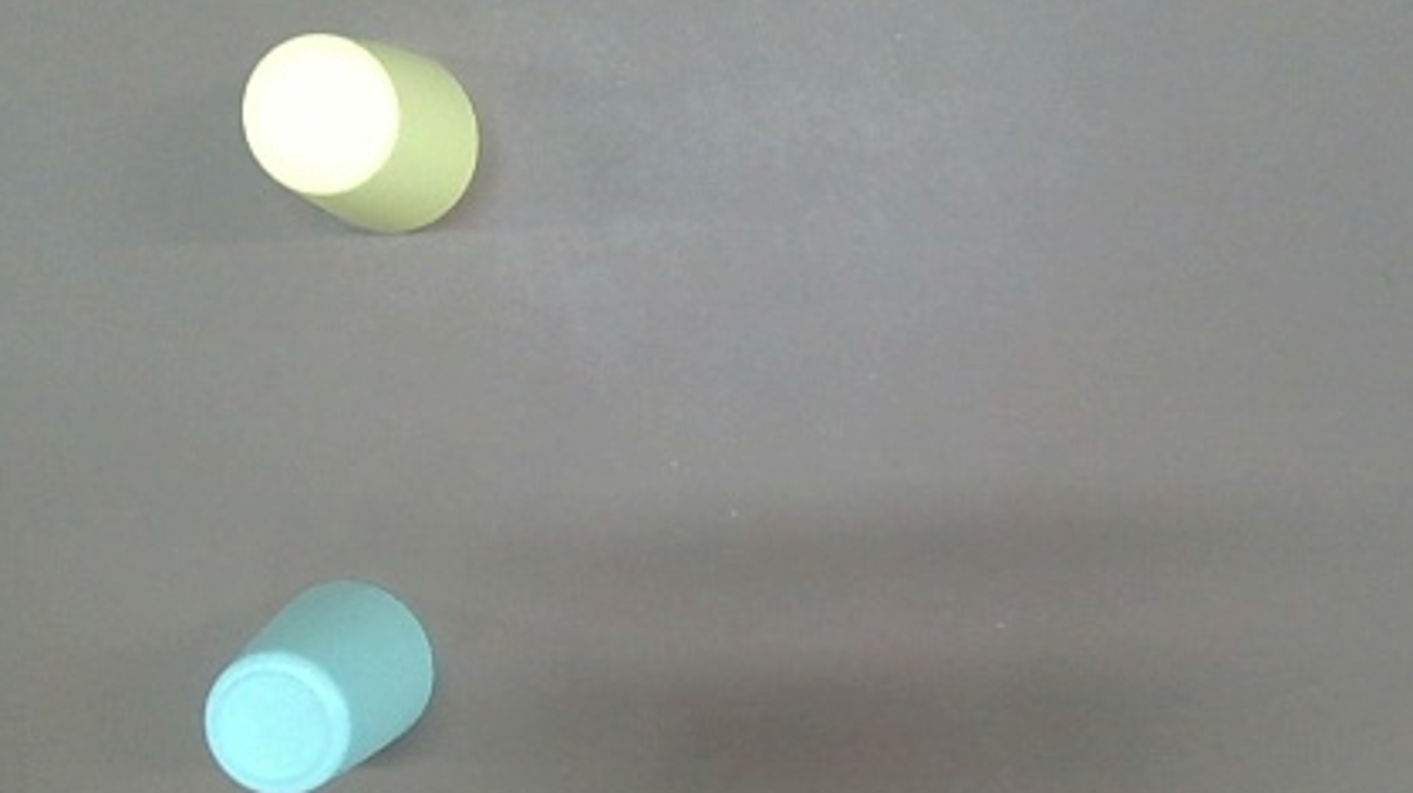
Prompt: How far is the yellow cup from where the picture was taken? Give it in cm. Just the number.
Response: 46.1

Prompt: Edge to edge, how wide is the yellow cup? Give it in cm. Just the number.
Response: 6.4

